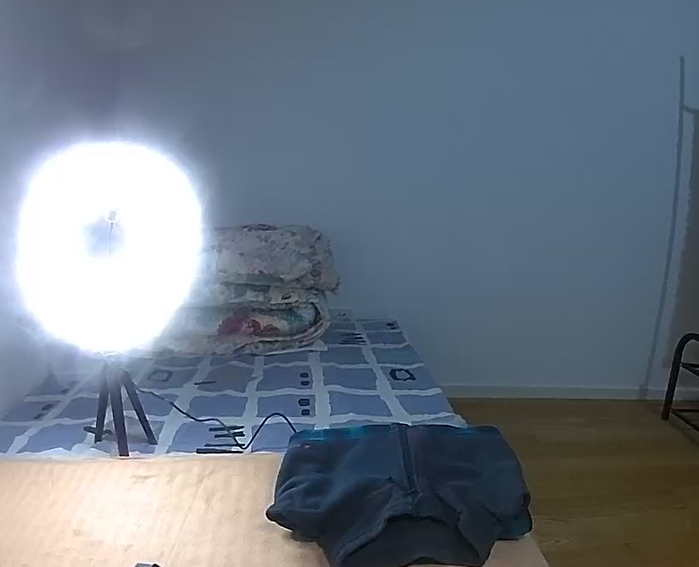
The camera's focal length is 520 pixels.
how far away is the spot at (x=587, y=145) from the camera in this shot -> The depth is 1838 millimetres.
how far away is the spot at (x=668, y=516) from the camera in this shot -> The depth is 1053 millimetres.
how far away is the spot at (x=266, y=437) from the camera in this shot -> The depth is 868 millimetres.
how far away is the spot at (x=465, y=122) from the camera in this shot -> The depth is 1811 millimetres.
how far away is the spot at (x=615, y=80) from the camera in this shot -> The depth is 1803 millimetres.
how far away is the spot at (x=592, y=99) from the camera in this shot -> The depth is 1812 millimetres.
